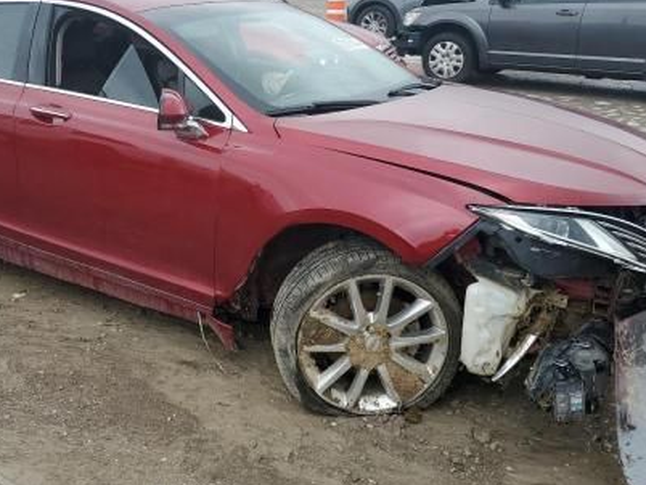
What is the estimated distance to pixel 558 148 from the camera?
354 cm

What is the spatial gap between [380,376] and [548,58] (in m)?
8.42

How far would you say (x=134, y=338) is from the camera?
4147 millimetres

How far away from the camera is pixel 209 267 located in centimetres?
367

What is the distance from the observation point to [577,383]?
3225 millimetres

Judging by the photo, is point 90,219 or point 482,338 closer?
point 482,338

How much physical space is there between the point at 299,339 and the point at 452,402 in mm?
714

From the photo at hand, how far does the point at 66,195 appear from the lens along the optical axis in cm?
402

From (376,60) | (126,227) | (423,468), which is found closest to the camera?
(423,468)

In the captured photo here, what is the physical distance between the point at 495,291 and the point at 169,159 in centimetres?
145

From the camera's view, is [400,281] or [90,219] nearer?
[400,281]

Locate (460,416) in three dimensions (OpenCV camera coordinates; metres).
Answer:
(0.55, 0.70, 3.58)

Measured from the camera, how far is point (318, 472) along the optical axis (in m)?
3.17

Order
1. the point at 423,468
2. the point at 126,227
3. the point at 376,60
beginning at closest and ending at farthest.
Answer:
the point at 423,468 → the point at 126,227 → the point at 376,60

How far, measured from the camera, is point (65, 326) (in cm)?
422

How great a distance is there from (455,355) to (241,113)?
1.30 metres

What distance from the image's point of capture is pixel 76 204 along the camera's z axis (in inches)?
157

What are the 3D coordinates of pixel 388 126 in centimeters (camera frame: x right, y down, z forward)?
(26, -48, 354)

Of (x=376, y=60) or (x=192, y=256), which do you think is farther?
(x=376, y=60)

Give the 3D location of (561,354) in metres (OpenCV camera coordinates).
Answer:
(0.87, 0.40, 3.27)

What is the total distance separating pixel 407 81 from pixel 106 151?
163cm

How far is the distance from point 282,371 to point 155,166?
3.38ft

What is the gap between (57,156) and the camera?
3.98 metres
